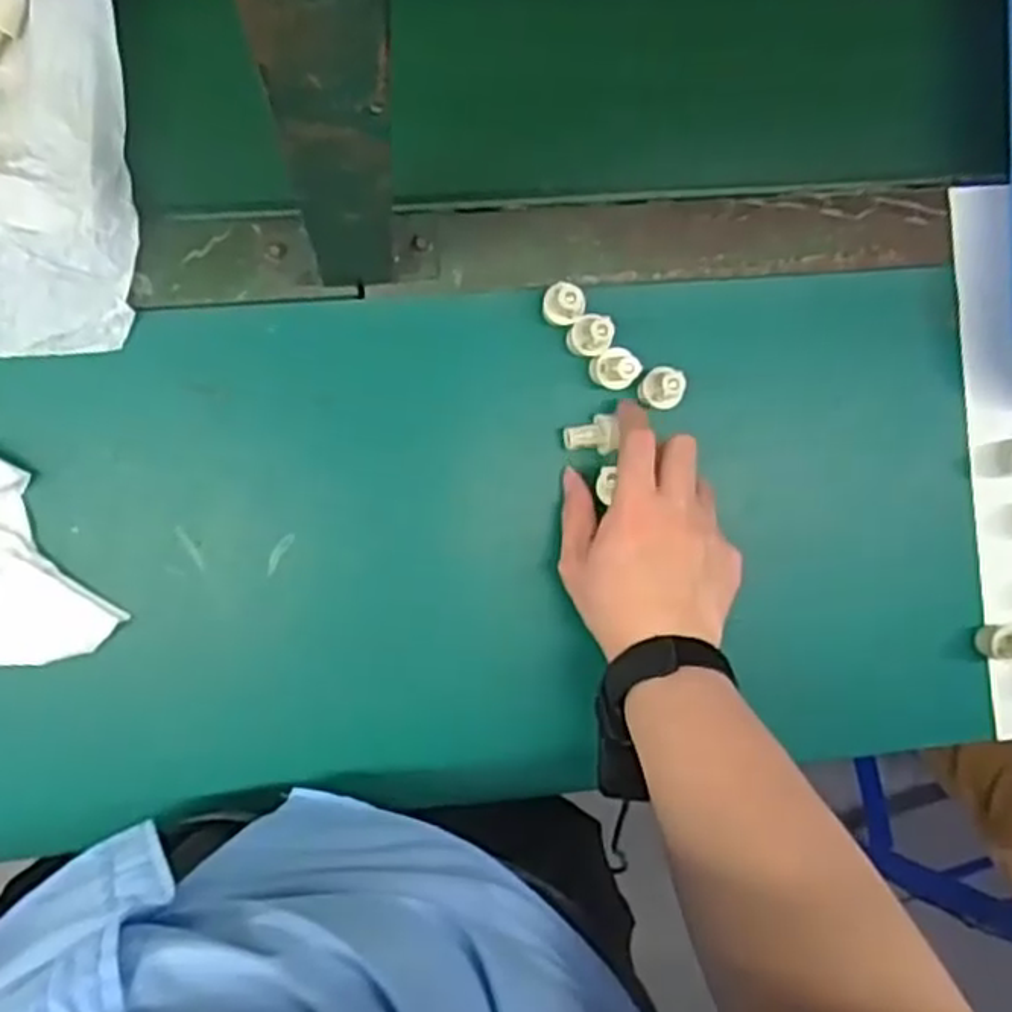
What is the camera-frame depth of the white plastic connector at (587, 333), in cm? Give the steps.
Edges: (566, 335), (614, 335)
True size parallel to the image plane: about 2.8 cm
Apparent size = 614 - 566 = 48 px
Focal length: about 960 px
Depth = focal length * true size / apparent size = 960 * 2.8 / 48 = 56.0 cm
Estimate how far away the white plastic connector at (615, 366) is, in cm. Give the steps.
Edges: (588, 369), (642, 369)
True size parallel to the image plane: about 3.2 cm
Apparent size = 642 - 588 = 54 px
Depth = focal length * true size / apparent size = 960 * 3.2 / 54 = 56.9 cm
